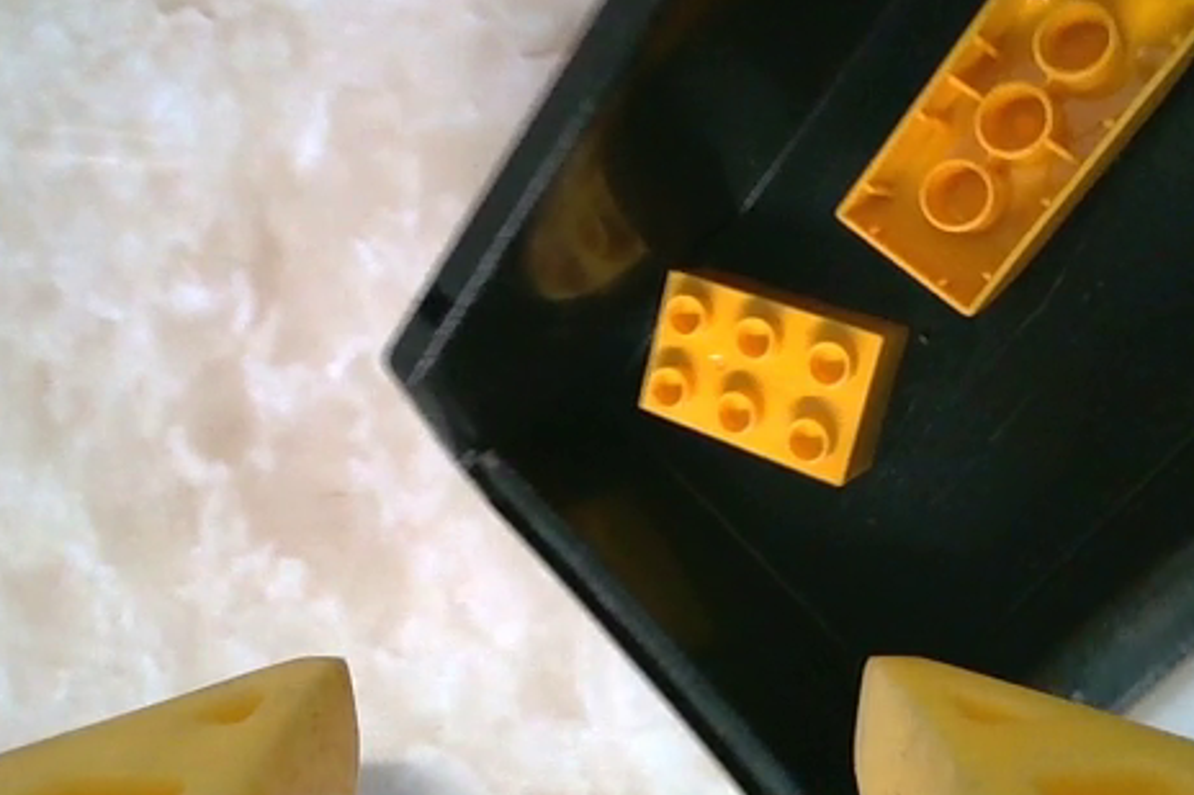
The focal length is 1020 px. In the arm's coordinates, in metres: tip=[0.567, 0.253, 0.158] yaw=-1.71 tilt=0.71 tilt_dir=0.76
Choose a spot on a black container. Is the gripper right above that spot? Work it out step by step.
Black container: at (1118, 448)
Going straight down, the gripper lands at: (976, 478)
Gap right in the picture ≈ 0.026 m
Gap up in the picture ≈ 0.009 m
Picture right, in the arm's axes = (cos(yaw), sin(yaw)) = (cos(-1.71), sin(-1.71)) = (-0.139, -0.990)
Picture up, in the arm's axes = (-sin(yaw), cos(yaw)) = (0.990, -0.139)
Move = gap right × picture right + gap up × picture up = 0.026 × (-0.139, -0.990) + 0.009 × (0.990, -0.139) = (0.005, -0.027) m
Target = tip + move = (0.567, 0.253) + (0.005, -0.027) = (0.572, 0.226) m
Length of the move = √(0.005² + (-0.027)²) = 0.027 m
Lined up (within 0.02 m)? 0.027 ≥ 0.02, so no
